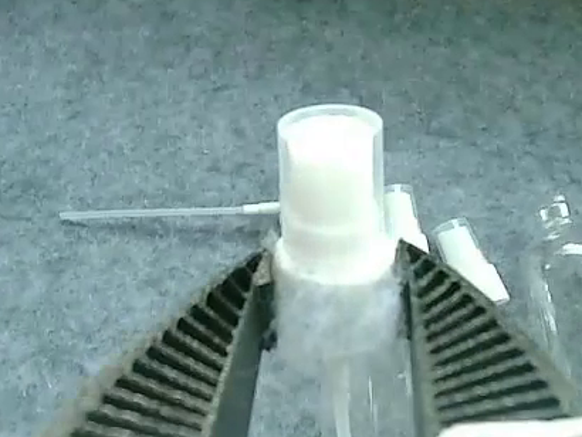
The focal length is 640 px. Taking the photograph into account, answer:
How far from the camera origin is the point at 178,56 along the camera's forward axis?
340 millimetres

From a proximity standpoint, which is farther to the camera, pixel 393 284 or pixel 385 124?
pixel 385 124

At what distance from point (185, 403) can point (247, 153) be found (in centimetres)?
23.4

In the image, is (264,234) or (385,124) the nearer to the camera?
(264,234)

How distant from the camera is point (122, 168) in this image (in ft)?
1.026

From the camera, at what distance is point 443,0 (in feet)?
1.207

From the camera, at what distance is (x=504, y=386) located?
91mm

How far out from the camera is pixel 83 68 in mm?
333

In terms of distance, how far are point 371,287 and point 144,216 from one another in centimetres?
20.2

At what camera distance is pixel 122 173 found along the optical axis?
311mm

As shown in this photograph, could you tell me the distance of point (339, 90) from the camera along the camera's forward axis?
33.9 cm

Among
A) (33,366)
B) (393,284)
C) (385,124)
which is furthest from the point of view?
(385,124)

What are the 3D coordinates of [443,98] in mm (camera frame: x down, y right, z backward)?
(-65, 83, -341)

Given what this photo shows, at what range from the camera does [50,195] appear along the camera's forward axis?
0.305 metres

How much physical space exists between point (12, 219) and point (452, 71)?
0.236 m

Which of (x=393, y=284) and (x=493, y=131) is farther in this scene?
(x=493, y=131)

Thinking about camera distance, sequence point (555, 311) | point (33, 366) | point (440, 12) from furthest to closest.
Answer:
point (440, 12)
point (555, 311)
point (33, 366)

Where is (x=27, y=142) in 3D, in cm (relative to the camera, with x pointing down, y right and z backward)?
(-3.7, -12.6, -31.4)

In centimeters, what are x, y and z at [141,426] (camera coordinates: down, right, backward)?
(2.7, -2.0, -8.9)

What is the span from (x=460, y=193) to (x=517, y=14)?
129mm

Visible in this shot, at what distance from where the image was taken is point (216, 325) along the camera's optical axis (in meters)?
0.113

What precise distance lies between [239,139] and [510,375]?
0.245 meters
